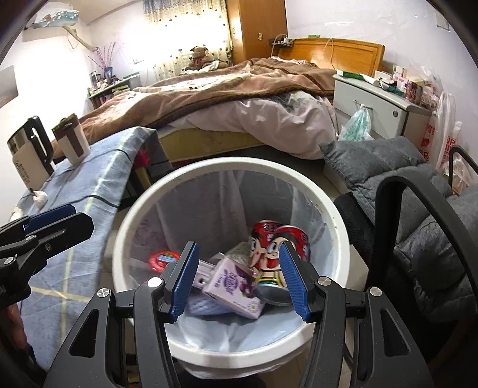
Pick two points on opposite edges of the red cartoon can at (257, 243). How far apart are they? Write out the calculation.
Physical size: about 6.2 cm
Endpoints: (250, 258), (269, 220)
Size in the image = sqrt((269 - 250)^2 + (258 - 220)^2) = 42 px
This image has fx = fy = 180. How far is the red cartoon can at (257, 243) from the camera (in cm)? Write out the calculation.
Distance from the camera = focal length * physical size / size in the image = 180 * 6.2 / 42 = 26.6 cm
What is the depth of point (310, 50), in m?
1.10
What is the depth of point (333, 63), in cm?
92.5
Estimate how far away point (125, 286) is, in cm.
13.3
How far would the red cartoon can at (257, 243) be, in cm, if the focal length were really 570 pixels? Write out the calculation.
Distance from the camera = focal length * physical size / size in the image = 570 * 6.2 / 42 = 84.1 cm
